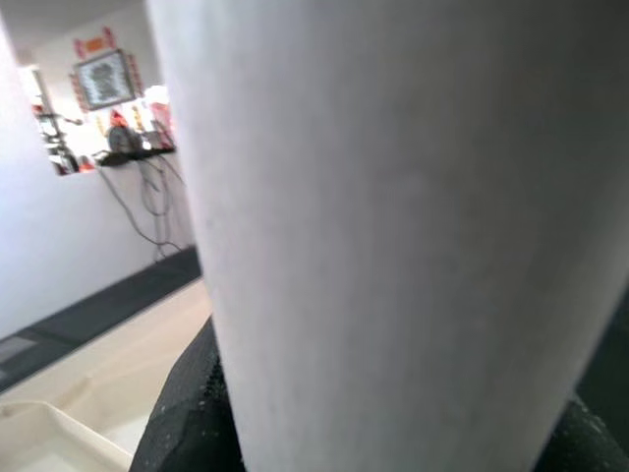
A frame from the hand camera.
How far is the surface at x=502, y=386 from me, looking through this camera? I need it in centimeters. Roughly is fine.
5 cm.
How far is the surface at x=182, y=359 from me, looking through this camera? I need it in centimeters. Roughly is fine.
7 cm.
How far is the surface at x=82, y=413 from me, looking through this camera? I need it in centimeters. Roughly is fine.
34 cm.
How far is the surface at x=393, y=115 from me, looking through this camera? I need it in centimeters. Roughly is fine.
4 cm.
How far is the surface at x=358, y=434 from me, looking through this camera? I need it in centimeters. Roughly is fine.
6 cm.
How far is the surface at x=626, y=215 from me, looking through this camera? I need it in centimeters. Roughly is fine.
5 cm.
